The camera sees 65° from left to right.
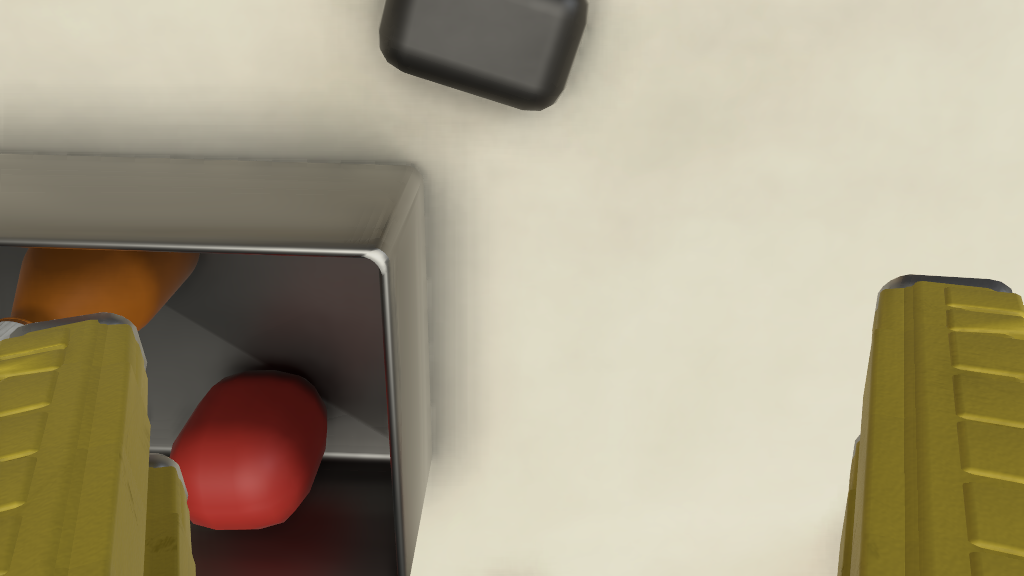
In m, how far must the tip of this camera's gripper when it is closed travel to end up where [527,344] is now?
0.377

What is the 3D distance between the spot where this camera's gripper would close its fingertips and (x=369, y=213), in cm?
26.8

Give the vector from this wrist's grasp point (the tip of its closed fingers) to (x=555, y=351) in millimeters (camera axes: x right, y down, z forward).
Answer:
(29, 21, 378)

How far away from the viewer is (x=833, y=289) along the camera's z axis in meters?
0.497

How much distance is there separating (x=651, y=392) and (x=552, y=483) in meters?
0.102

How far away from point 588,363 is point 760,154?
16.9 cm

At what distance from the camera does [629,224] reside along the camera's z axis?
48.2 cm

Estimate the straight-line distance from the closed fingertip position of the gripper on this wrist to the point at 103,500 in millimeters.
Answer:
70

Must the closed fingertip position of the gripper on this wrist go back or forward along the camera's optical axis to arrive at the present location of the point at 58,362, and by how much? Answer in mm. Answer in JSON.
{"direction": "back", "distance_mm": 24}

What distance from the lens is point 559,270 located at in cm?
49.7

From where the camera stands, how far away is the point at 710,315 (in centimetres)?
50.8

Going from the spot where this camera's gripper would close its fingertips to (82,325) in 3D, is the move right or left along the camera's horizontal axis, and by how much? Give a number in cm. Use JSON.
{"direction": "left", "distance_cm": 6.9}

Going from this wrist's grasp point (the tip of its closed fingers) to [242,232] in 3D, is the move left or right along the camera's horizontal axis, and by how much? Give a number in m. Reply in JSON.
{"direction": "left", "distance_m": 0.124}

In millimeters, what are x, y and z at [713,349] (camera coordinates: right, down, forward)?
(130, 40, 520)

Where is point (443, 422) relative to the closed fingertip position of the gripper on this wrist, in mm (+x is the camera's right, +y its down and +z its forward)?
(-46, 72, 407)

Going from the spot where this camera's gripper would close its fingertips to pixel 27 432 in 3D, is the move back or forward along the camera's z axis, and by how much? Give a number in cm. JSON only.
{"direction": "back", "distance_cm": 4.1}

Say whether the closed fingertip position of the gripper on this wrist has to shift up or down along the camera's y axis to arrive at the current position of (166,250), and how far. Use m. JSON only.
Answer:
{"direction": "up", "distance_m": 0.037}

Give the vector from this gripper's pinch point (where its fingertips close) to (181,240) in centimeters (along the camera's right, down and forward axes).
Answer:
(-14.8, -4.1, 21.9)

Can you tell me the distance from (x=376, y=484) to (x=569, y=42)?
313mm

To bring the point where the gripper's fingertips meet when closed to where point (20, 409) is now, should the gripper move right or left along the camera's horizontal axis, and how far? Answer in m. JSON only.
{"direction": "left", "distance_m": 0.066}
